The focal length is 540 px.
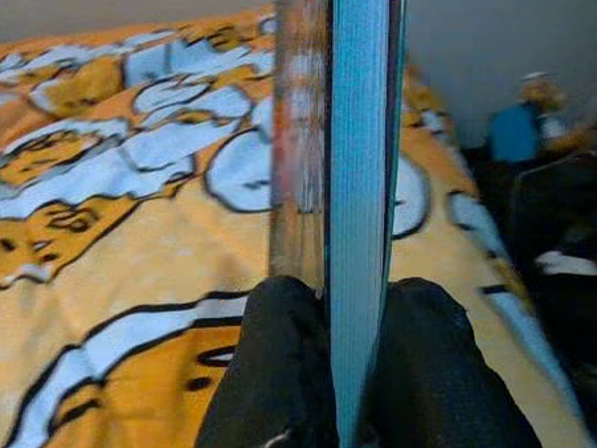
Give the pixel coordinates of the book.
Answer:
(346, 137)

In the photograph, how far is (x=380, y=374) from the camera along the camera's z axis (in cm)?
7.2

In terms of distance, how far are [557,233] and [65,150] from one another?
81.4cm

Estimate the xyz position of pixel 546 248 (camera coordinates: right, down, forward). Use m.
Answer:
(0.441, 0.045, 0.950)

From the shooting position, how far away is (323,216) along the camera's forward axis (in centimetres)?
7.3

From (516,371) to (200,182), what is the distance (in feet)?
0.916

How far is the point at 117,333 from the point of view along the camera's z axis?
29.5 centimetres

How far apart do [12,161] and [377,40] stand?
61.1 cm

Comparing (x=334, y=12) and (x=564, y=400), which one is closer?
(x=334, y=12)

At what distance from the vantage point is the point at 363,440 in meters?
0.071

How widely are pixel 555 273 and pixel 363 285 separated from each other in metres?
0.926

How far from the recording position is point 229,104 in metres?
0.620

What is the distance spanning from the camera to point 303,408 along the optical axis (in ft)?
0.195

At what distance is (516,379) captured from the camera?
0.879 ft

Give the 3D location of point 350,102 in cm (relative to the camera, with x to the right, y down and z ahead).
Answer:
(0.7, -1.6, 7.2)

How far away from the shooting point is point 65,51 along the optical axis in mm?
1077

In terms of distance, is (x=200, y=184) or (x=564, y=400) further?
(x=200, y=184)

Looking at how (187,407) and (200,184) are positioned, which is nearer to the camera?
(187,407)
